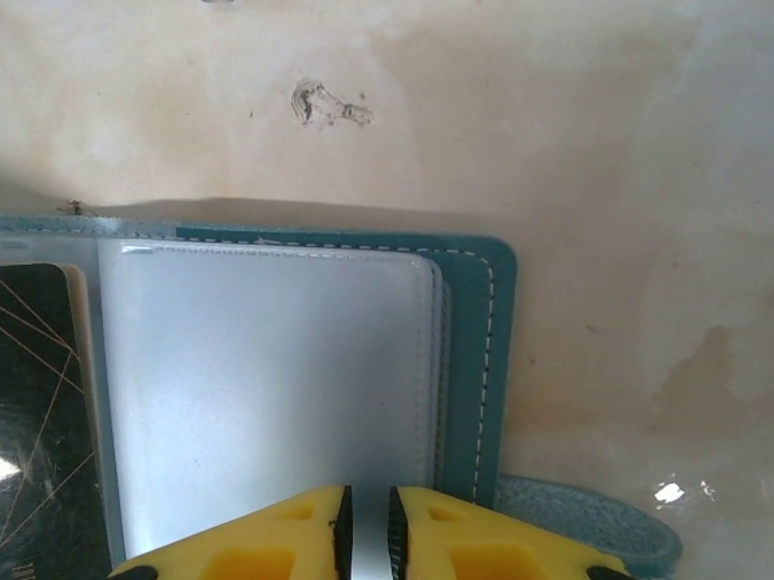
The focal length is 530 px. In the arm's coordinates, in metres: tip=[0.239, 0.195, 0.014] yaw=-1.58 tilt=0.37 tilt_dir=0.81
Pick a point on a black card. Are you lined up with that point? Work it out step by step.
Black card: pixel (3, 429)
Where the gripper would land: (377, 505)
Offset right in the image ≈ -0.068 m
Offset up in the image ≈ 0.013 m
Image right, in the arm's axes = (cos(yaw), sin(yaw)) = (cos(-1.58), sin(-1.58)) = (-0.009, -1.000)
Image up, in the arm's axes = (-sin(yaw), cos(yaw)) = (1.000, -0.009)
Move = offset right * image right + offset up * image up = -0.068 * (-0.009, -1.000) + 0.013 * (1.000, -0.009) = (0.014, 0.068) m
Target = tip + move = (0.239, 0.195) + (0.014, 0.068) = (0.253, 0.263) m
Distance to move = sqrt(0.014^2 + 0.068^2) = 0.069 m
Lined up (within 0.02 m)? 0.069 >= 0.02, so no
